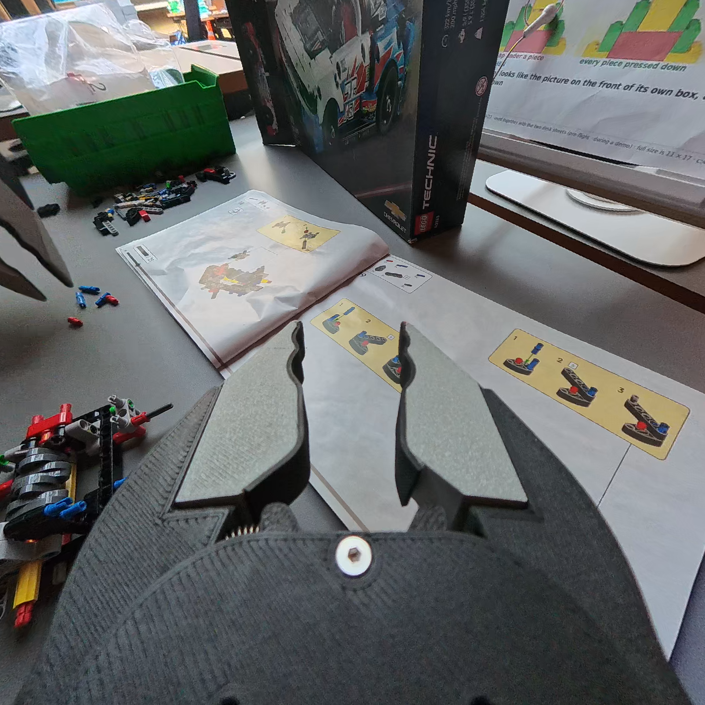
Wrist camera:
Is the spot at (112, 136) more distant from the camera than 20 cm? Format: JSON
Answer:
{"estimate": true}
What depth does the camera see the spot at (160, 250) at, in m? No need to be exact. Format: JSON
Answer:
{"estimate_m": 0.34}
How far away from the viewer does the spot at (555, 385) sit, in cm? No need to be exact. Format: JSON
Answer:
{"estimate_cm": 19}
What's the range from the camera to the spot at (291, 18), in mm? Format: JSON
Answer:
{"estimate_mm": 354}
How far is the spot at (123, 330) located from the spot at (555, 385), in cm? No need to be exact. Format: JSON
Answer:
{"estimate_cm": 35}
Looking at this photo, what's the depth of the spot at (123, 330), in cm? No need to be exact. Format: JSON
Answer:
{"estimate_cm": 27}
